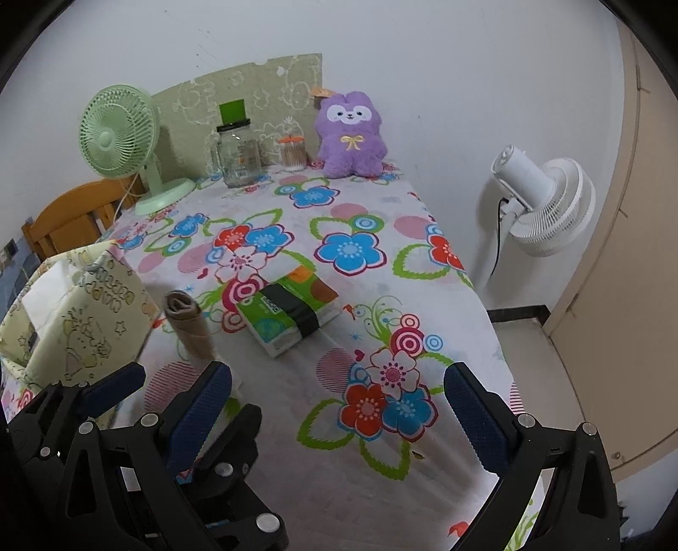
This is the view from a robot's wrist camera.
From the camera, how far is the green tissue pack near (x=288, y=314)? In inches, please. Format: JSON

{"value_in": 7.7}

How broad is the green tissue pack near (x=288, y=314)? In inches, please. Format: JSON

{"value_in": 2.8}

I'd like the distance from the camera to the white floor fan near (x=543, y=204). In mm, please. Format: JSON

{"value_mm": 444}

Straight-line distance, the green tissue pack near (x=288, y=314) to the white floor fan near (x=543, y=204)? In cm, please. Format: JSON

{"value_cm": 61.5}

